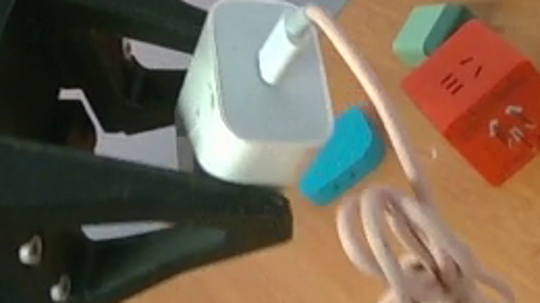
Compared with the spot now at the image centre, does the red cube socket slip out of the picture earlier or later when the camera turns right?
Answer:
Later
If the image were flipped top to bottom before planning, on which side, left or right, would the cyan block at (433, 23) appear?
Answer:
Right
